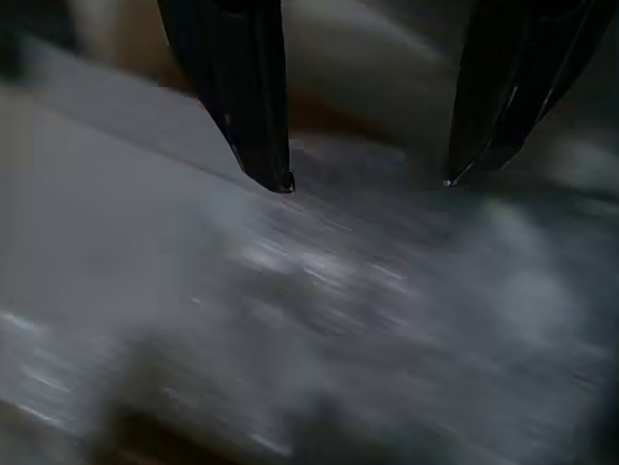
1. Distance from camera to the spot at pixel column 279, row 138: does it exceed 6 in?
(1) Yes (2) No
(2)
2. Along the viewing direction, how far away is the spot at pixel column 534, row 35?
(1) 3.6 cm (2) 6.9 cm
(2)
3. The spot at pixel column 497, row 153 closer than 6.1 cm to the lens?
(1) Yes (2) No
(2)
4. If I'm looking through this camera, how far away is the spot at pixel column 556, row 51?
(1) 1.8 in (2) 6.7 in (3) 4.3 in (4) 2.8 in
(4)
